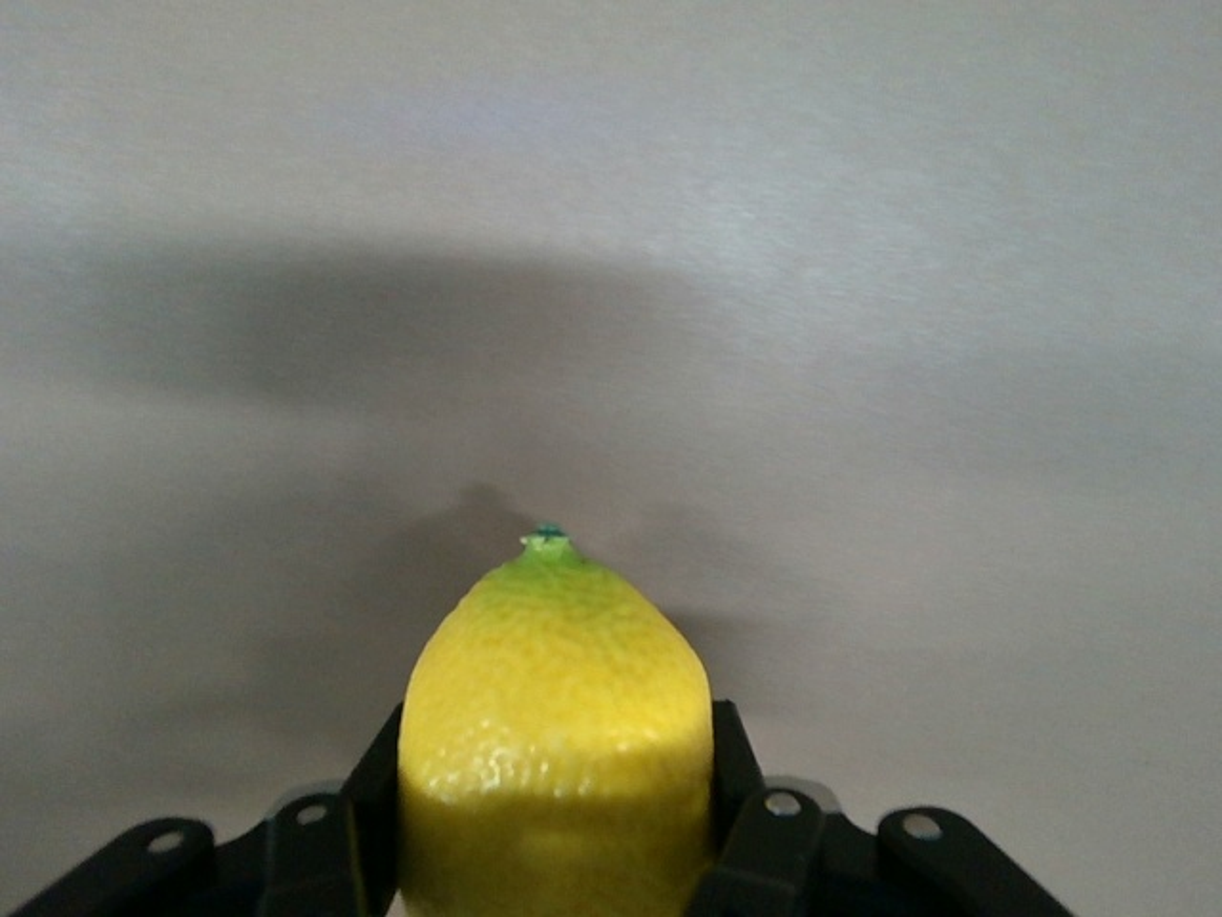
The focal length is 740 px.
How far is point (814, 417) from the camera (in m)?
0.169
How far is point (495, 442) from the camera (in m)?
0.168
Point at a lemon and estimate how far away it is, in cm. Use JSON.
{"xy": [558, 726], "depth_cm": 11.5}
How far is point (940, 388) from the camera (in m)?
0.168
